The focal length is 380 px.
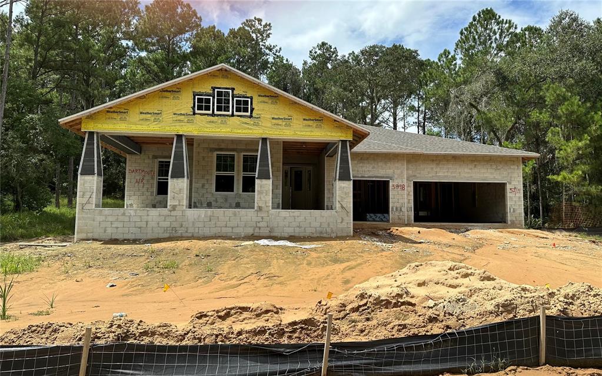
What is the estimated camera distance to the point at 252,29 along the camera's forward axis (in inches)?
1570

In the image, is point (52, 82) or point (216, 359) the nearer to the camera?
point (216, 359)

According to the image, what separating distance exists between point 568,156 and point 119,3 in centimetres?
3331

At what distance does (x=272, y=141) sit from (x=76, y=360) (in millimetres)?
13148

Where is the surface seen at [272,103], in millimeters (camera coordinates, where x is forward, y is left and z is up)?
(14086, 1049, 3146)

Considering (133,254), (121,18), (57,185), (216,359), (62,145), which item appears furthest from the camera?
(121,18)

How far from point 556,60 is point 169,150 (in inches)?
947

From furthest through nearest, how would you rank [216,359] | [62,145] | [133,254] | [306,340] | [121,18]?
[121,18] > [62,145] > [133,254] > [306,340] > [216,359]

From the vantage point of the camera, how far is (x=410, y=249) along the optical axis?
11.9 meters

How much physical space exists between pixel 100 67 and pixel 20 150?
1066 centimetres

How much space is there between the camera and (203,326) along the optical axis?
525 cm

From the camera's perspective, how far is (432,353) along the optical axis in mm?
4438

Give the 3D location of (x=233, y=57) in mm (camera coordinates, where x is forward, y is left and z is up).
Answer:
(37812, 6745, 13021)

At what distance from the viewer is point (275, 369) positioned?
4066 mm

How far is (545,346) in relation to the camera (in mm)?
4762

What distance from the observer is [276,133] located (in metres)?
14.0

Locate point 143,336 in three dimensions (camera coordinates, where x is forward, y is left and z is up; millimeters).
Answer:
(4859, 2013, -1899)

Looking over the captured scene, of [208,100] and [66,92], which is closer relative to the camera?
[208,100]

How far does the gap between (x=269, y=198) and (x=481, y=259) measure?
7.12 metres

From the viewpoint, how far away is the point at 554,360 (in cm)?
475

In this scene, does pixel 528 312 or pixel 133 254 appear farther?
pixel 133 254

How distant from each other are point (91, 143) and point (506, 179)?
17941 mm

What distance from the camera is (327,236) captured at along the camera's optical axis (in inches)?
544
